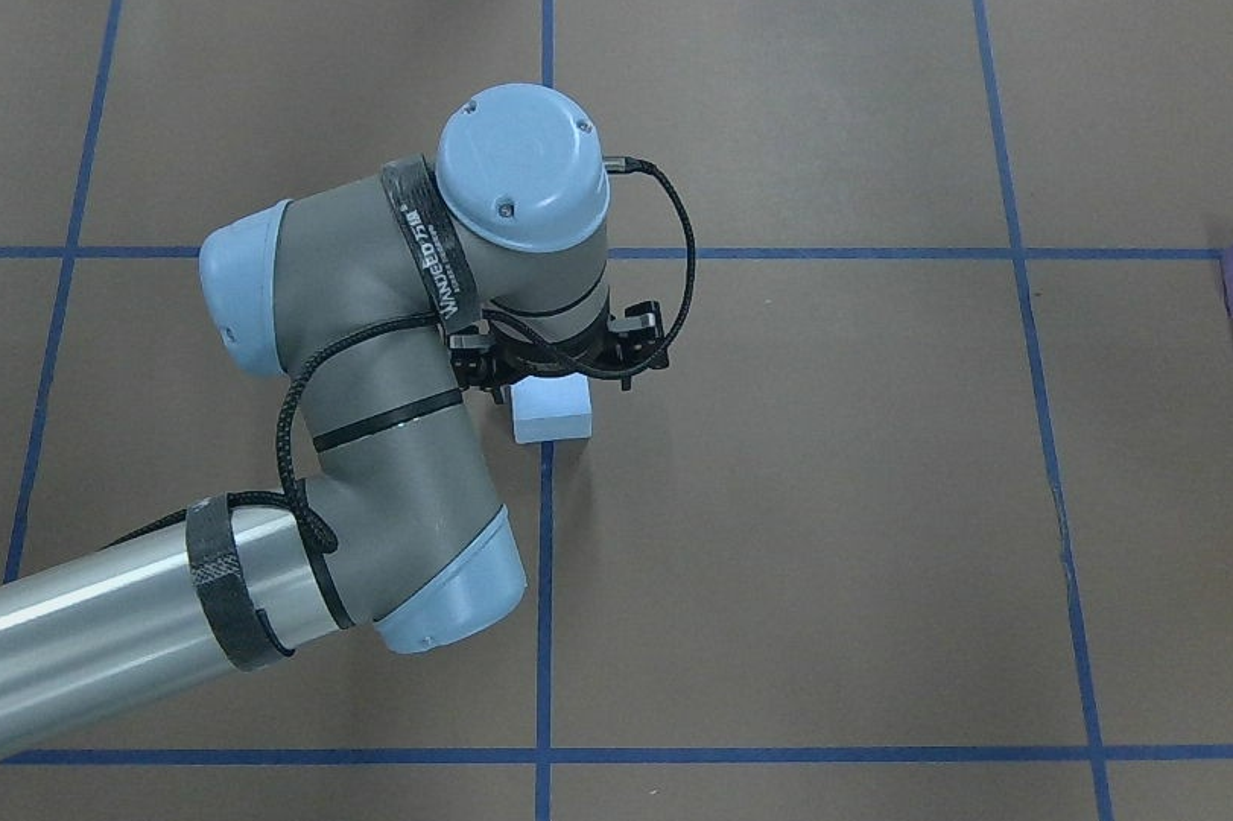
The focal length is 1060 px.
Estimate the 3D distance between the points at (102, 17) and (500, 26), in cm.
36.6
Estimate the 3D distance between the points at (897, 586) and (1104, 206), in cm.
39.6
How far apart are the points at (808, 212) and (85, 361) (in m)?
0.613
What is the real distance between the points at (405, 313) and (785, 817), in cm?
47.6
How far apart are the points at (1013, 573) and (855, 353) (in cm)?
20.7
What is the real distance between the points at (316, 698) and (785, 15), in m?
0.720
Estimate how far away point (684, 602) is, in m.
0.795
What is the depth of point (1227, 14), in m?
0.994
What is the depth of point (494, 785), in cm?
75.4
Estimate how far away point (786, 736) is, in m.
0.764
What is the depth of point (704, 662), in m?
0.784
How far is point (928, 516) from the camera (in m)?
0.825
